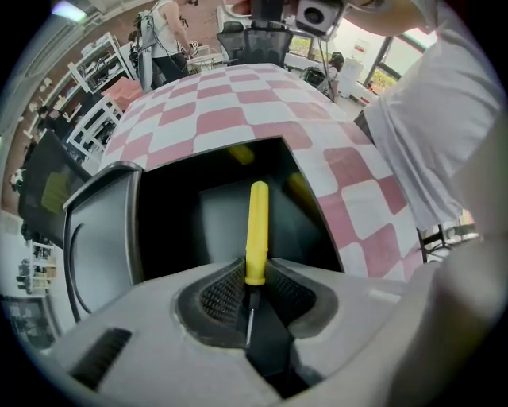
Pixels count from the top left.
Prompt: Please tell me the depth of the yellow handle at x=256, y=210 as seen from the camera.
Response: 4.3 in.

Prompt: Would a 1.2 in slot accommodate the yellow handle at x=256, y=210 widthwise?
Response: Yes.

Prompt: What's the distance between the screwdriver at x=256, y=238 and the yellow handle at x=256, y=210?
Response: 1.0 in.

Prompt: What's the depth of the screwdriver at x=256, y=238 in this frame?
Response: 4.1 in.

